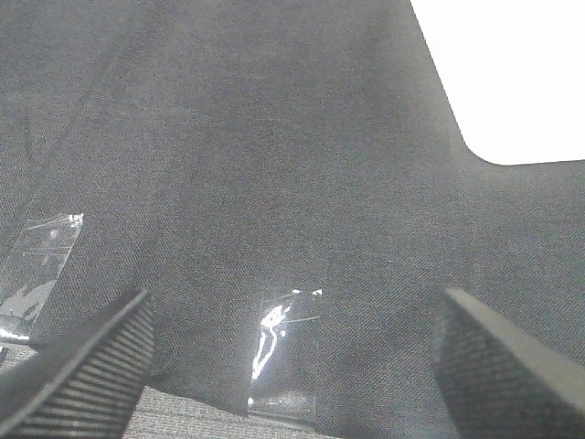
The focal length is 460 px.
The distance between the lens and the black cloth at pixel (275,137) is 17.2 inches.
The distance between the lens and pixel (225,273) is 14.1 inches.
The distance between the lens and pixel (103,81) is 18.7 inches.
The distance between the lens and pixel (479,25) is 20.3 inches.
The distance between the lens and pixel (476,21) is 20.5 inches.
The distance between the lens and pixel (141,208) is 15.3 inches.
